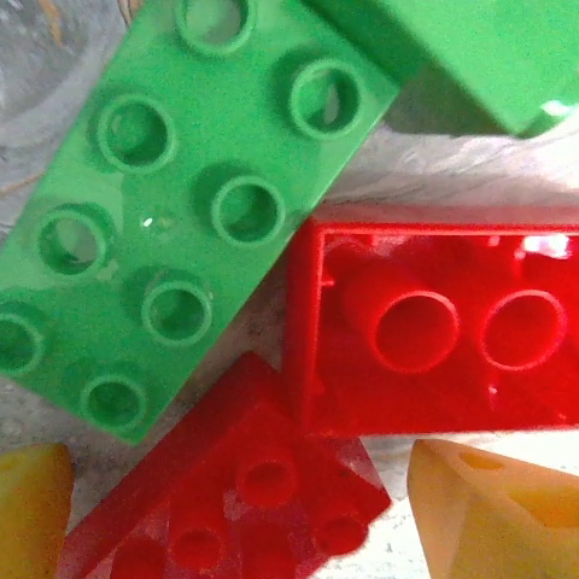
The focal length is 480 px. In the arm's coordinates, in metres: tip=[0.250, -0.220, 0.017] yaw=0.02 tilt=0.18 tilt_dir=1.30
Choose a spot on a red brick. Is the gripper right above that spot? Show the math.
Red brick: pixel (238, 495)
Going straight down, the gripper lands at: (238, 468)
Error right in the picture ~ -0.001 m
Error up in the picture ~ 0.006 m (as if seen from straight overhead; perspective puts the point's pixel below the landing spot)
Picture right, in the arm's axes = (cos(yaw), sin(yaw)) = (cos(0.02), sin(0.02)) = (1.000, 0.020)
Picture up, in the arm's axes = (-sin(yaw), cos(yaw)) = (-0.020, 1.000)
Move = error right * picture right + error up * picture up = -0.001 * (1.000, 0.020) + 0.006 * (-0.020, 1.000) = (-0.001, 0.006) m
Target = tip + move = (0.250, -0.220) + (-0.001, 0.006) = (0.249, -0.214) m
Distance to move = sqrt((-0.001)**2 + 0.006**2) = 0.006 m
Lined up (within 0.02 m)? 0.006 < 0.02, so yes
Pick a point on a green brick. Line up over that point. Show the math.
Green brick: pixel (165, 229)
Going straight down, the gripper lands at: (238, 468)
Error right in the picture ~ -0.011 m
Error up in the picture ~ 0.049 m
Picture right, in the arm's axes = (cos(yaw), sin(yaw)) = (cos(0.02), sin(0.02)) = (1.000, 0.020)
Picture up, in the arm's axes = (-sin(yaw), cos(yaw)) = (-0.020, 1.000)
Move = error right * picture right + error up * picture up = -0.011 * (1.000, 0.020) + 0.049 * (-0.020, 1.000) = (-0.012, 0.049) m
Target = tip + move = (0.250, -0.220) + (-0.012, 0.049) = (0.238, -0.171) m
Distance to move = sqrt((-0.012)**2 + 0.049**2) = 0.050 m
Lined up before moving (within 0.02 m)? 0.050 >= 0.02, so no
